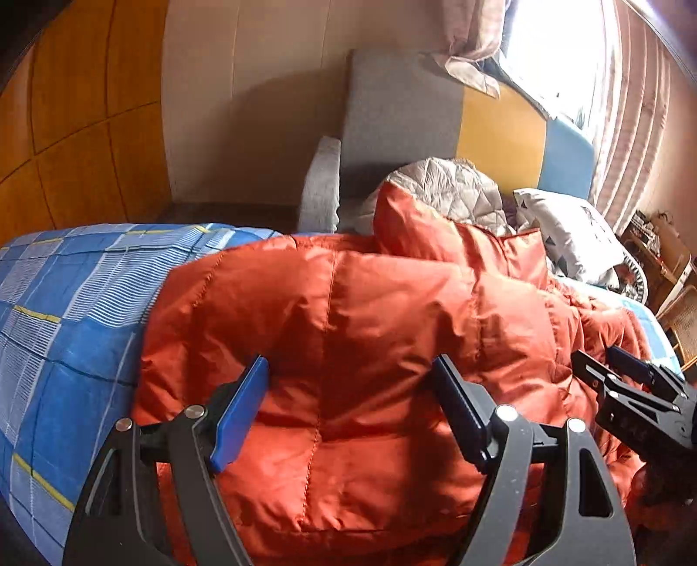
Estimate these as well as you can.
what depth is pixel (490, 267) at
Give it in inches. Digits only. 7.9
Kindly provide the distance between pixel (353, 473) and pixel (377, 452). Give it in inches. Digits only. 0.5
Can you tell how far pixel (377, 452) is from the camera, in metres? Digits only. 0.098
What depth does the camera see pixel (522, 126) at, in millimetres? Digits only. 658
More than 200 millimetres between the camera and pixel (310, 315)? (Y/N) N.
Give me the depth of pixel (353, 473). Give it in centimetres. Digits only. 9.2
